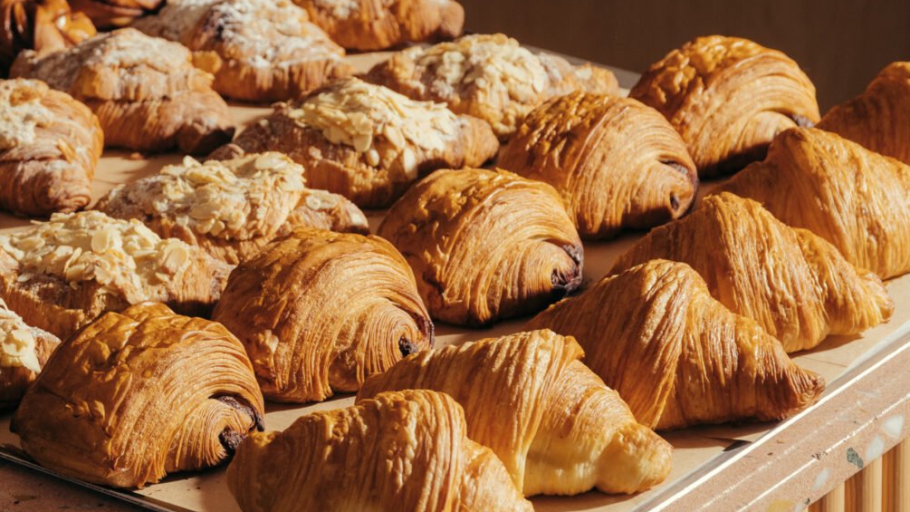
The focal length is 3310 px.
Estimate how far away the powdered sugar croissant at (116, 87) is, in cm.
462.4
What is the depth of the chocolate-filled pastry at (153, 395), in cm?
311.7
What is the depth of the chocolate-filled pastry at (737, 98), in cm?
432.4
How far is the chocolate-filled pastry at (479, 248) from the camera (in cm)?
371.7
